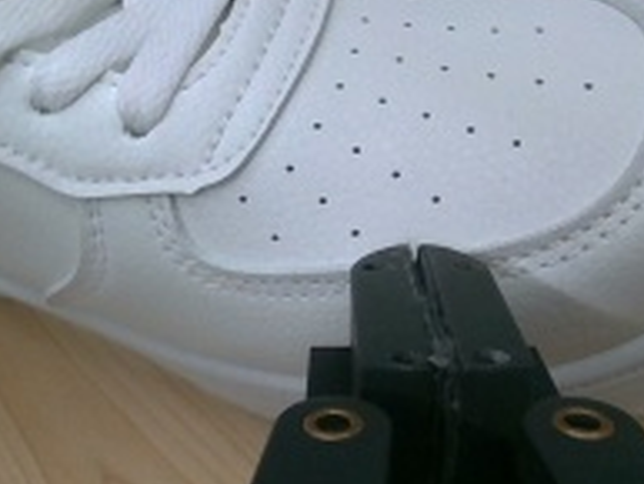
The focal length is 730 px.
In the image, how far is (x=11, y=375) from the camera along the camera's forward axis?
18.9 cm

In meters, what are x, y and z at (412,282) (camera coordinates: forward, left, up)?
(0.095, -0.012, -0.005)

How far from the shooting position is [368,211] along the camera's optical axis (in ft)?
0.38

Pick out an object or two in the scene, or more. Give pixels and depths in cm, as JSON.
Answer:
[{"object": "toe cap", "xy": [452, 105], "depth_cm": 12.5}]

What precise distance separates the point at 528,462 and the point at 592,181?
53 mm

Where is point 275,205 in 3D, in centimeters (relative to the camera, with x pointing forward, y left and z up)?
(11.8, 0.7, 0.6)

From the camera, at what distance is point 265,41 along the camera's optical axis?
5.41 inches

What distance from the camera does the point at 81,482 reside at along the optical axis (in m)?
0.17

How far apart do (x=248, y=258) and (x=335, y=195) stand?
0.02 metres

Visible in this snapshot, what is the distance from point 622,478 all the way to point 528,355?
0.02 m

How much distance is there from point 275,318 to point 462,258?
0.03m

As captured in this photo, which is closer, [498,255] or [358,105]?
[498,255]

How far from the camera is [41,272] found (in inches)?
5.61

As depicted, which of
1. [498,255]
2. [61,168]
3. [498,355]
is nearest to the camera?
[498,355]

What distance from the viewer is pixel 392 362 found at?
0.08 m

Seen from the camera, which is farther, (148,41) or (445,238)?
(148,41)

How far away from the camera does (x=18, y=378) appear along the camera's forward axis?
187 millimetres

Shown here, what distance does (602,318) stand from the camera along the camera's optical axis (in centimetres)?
10.5
